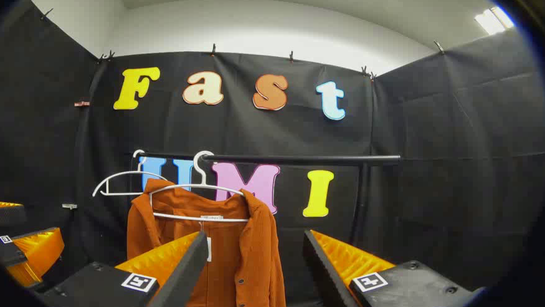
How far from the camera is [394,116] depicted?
1167 mm

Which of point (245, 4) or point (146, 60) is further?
point (245, 4)

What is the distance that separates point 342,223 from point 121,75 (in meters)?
1.705

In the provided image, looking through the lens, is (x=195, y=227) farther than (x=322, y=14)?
No

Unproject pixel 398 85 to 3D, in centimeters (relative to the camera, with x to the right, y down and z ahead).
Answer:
(94.3, -54.6, 118.2)

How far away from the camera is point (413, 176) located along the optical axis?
3.090 feet

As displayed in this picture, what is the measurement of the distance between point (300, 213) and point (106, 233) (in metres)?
1.134

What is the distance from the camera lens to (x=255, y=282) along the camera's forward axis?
42.8cm

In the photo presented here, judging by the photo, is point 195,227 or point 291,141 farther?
point 291,141

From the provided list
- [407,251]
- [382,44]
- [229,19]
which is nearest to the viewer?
[407,251]

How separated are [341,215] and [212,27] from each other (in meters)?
1.897

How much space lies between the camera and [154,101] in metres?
0.937

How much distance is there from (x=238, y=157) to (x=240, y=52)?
1.131 m

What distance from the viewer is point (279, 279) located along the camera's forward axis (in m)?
0.475

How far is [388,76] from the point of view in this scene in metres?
1.290

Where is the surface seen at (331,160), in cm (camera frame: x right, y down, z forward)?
(10.0, 1.4, 33.0)

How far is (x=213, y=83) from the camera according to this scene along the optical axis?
104.4 centimetres

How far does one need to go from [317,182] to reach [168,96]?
0.989 m

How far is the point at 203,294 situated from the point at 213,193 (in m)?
0.595

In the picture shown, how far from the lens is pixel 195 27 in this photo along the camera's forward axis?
1.300 metres

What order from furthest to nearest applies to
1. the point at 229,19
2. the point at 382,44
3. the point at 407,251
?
the point at 382,44 > the point at 229,19 > the point at 407,251

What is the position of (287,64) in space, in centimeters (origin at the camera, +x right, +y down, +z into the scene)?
(11.0, -66.3, 120.2)

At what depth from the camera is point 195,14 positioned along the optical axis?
1.318 m
